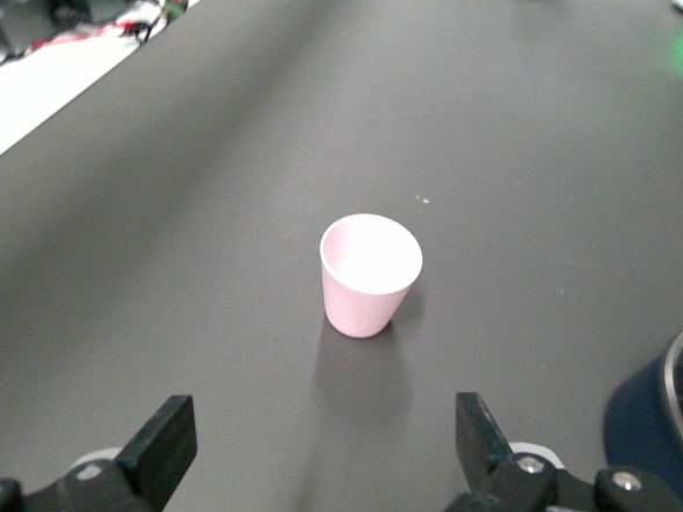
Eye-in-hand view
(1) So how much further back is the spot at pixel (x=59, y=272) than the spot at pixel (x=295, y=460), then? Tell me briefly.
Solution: About 7.7 cm.
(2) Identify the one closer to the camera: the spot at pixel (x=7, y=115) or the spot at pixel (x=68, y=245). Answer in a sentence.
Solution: That would be the spot at pixel (x=68, y=245).
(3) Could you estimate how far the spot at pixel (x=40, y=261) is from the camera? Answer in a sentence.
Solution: I'd say 39.0 cm.
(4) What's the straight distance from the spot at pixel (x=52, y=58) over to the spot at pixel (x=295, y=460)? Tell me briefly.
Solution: About 60.0 cm.
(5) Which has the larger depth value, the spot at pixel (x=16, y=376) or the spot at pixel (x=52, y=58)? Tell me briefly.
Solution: the spot at pixel (x=52, y=58)
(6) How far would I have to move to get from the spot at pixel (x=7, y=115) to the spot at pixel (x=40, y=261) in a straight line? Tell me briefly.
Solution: Straight line: 23.0 cm.
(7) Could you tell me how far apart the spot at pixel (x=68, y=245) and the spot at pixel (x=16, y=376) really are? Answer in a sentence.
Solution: My estimate is 12.4 cm.
